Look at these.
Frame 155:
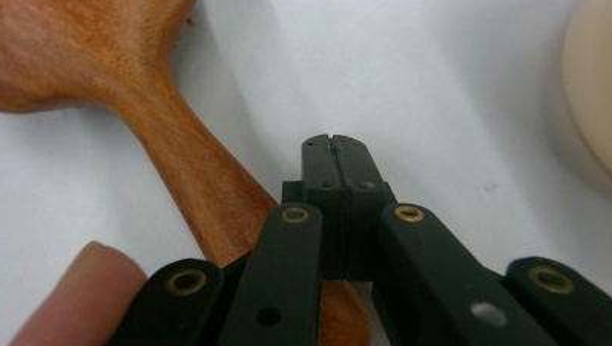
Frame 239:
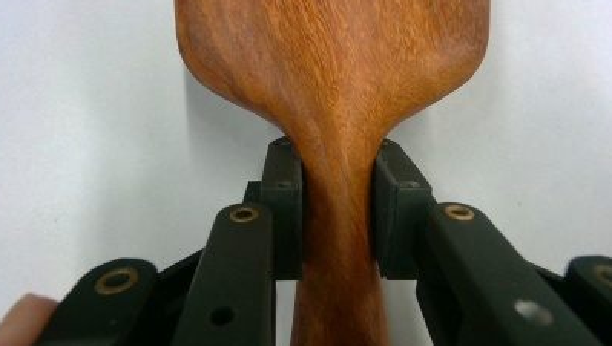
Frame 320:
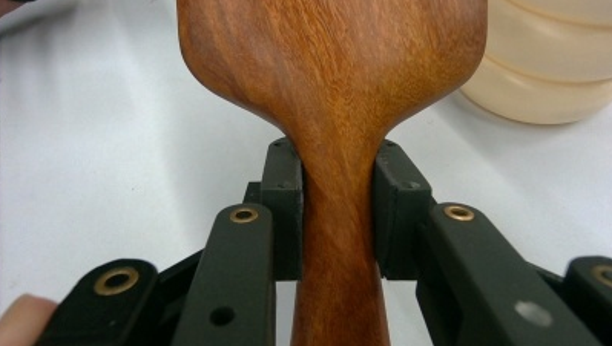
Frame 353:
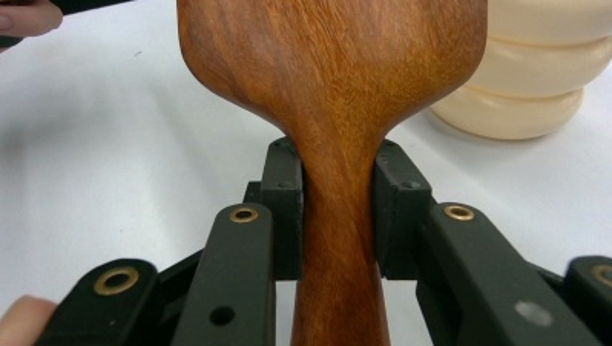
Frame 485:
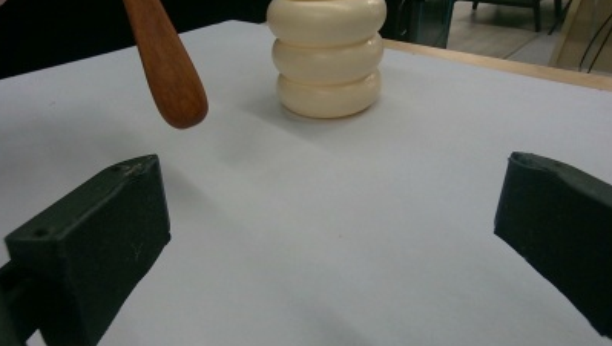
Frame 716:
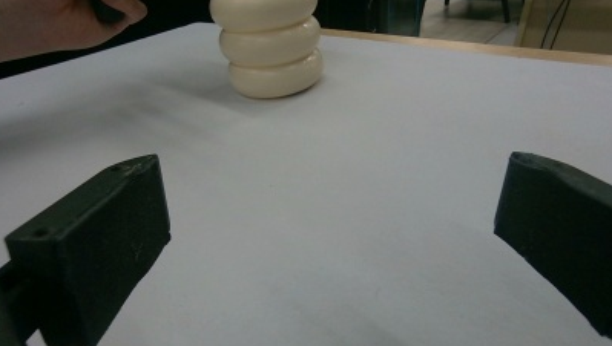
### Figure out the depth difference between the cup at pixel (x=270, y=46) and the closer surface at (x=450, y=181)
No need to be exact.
Approximately 4 inches.

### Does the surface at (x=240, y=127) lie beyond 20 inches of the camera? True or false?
False.

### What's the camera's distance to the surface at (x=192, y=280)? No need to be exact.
Looks like 7 inches.

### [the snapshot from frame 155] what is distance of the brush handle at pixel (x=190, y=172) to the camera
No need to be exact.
Close to 4 inches.

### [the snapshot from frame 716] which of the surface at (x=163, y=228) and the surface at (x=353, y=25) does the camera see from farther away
The surface at (x=353, y=25) is the more distant one.

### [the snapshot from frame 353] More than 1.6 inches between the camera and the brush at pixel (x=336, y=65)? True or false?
True.

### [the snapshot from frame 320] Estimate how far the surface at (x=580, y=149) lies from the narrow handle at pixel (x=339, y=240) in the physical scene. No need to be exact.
That's roughly 7 inches.

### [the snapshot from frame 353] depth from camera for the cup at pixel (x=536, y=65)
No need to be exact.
7 inches or so.

